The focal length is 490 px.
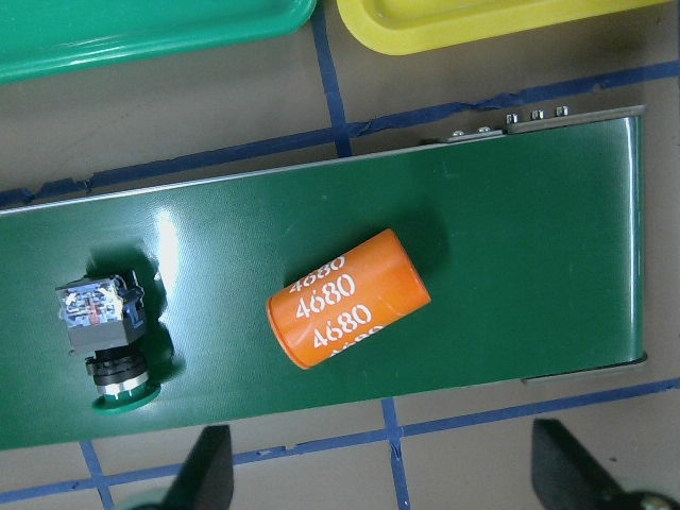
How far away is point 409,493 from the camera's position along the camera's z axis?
1.355ft

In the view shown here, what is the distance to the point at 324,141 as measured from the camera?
0.337 metres

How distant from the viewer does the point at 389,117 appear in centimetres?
33.4

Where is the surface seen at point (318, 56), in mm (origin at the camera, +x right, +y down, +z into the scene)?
(-16, -130, 323)

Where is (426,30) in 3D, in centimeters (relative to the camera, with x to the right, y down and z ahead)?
(5.0, -13.3, 29.2)

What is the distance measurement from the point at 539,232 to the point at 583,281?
4.2cm

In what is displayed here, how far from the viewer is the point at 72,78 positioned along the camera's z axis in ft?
1.066

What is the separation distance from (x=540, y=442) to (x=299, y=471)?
30.9 centimetres

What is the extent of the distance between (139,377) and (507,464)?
0.299 metres

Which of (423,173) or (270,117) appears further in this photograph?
(270,117)

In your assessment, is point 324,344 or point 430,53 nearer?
point 324,344

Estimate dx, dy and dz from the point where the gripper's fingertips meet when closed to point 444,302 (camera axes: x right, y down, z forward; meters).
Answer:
(0.049, -0.030, 0.133)

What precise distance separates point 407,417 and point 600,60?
29.3cm

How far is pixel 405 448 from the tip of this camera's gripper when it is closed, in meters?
0.265

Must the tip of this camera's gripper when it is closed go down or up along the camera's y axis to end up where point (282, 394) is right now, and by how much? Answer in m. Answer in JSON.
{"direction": "down", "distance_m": 0.029}

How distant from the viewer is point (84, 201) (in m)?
0.277

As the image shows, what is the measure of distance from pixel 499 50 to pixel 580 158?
0.328ft

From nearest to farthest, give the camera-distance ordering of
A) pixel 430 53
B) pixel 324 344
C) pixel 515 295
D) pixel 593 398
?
pixel 324 344, pixel 515 295, pixel 430 53, pixel 593 398

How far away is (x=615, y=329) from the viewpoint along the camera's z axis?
0.298m

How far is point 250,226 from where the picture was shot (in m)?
0.280

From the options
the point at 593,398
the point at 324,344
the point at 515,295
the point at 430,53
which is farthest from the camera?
the point at 593,398

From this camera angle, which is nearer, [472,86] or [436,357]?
[436,357]

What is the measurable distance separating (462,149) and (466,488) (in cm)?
29.2

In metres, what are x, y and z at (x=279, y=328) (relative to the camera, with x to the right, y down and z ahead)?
(-0.033, 0.039, 0.262)

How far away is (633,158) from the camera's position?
0.894 feet

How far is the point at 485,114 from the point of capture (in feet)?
1.096

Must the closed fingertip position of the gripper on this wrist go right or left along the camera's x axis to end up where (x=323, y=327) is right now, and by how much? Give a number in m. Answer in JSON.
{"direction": "left", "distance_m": 0.022}
